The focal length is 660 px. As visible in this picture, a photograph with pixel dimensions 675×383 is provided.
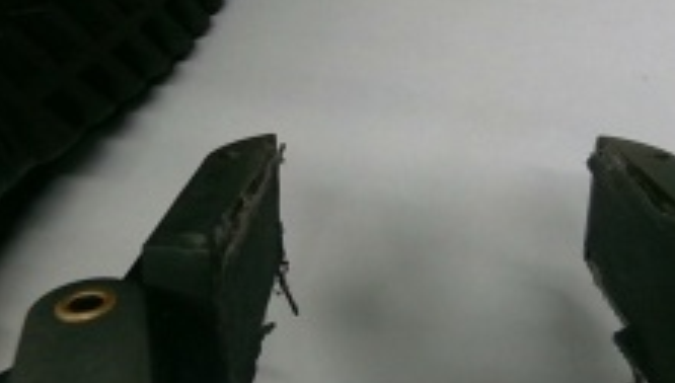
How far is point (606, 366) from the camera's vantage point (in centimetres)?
10.9

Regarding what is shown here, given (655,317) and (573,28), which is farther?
(573,28)

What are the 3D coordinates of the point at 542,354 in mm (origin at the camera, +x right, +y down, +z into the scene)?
(35, 27, 112)

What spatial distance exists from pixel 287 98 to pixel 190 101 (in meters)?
0.024

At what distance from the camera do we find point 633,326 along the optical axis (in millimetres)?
83

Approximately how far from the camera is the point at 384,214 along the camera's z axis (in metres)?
0.132

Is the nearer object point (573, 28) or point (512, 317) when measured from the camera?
point (512, 317)

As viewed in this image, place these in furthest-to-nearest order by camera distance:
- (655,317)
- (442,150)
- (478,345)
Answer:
(442,150)
(478,345)
(655,317)

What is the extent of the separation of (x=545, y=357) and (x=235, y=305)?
60mm

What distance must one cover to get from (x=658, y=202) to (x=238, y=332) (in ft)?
0.171

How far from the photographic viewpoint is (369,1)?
164 millimetres

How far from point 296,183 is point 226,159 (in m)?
0.048

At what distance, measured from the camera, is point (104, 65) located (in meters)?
0.139

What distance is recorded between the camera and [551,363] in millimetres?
111

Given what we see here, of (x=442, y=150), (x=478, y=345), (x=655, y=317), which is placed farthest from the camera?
(x=442, y=150)

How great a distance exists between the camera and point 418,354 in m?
0.116

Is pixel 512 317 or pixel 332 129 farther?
pixel 332 129

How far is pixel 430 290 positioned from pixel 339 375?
0.022m

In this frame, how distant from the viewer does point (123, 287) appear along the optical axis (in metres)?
0.070

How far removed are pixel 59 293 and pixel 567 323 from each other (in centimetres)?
8.2

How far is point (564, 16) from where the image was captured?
149 millimetres

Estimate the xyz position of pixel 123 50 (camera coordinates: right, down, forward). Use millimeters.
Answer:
(-46, -31, 145)

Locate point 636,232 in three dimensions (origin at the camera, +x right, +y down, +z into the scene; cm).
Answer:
(3.8, 0.5, 8.1)
